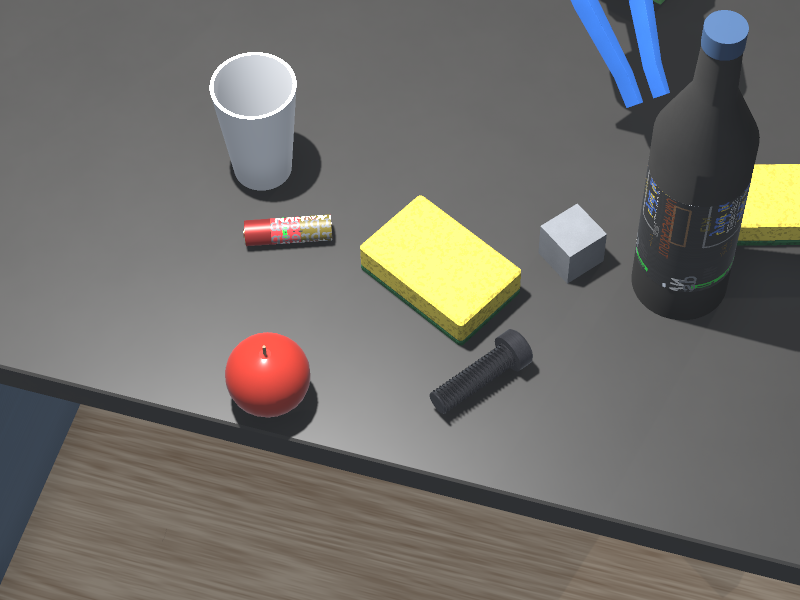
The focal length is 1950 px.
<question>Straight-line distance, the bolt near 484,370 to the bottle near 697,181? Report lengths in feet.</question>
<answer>0.7</answer>
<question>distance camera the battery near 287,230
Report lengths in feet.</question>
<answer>5.1</answer>
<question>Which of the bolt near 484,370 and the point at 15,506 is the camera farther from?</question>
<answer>point at 15,506</answer>
